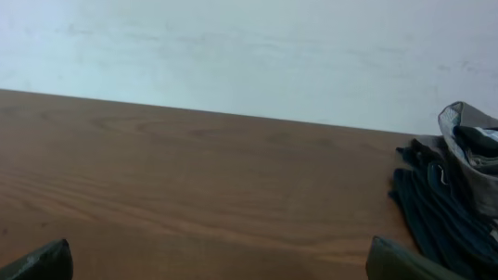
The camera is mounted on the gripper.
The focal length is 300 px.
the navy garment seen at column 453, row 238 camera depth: 29.9 centimeters.
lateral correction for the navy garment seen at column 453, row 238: Right.
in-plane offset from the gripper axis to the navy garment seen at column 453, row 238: 23.7 centimeters right; 13.2 centimeters down.
